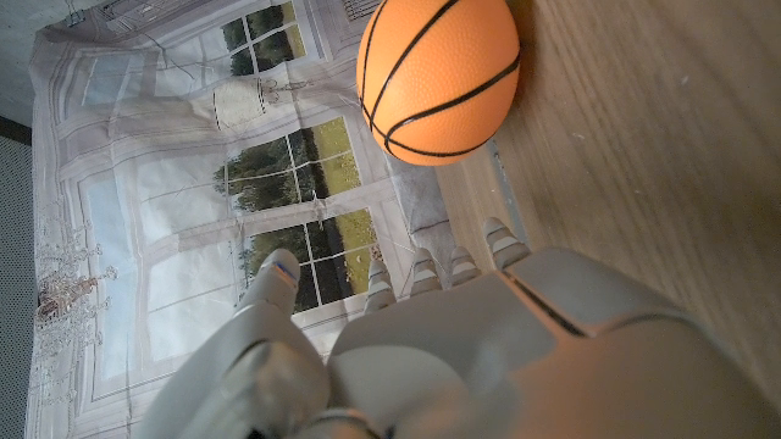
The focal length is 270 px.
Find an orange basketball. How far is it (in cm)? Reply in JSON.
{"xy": [441, 48], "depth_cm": 14.7}
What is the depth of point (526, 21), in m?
0.173
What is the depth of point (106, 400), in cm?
45.9
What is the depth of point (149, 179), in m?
0.523
